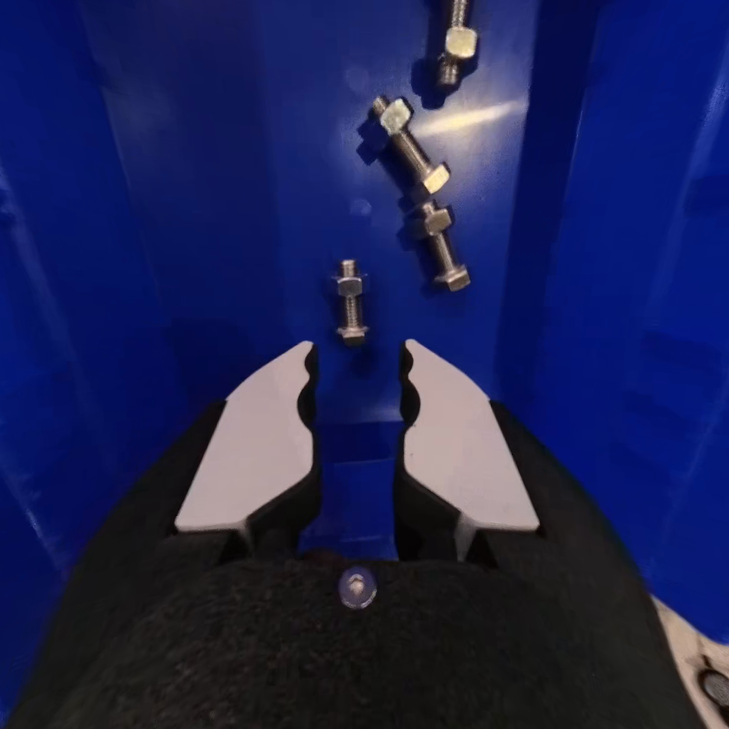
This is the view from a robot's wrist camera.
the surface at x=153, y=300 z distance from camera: 0.138 meters.
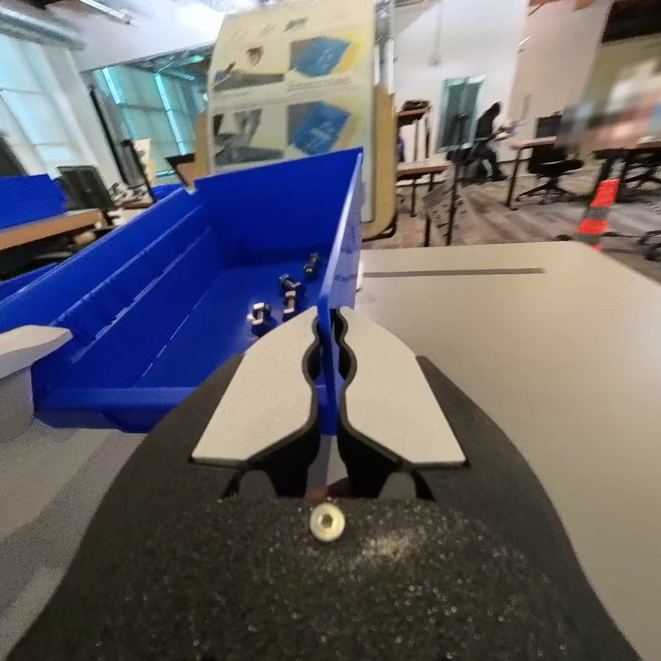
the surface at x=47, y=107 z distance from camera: 4.466 meters.
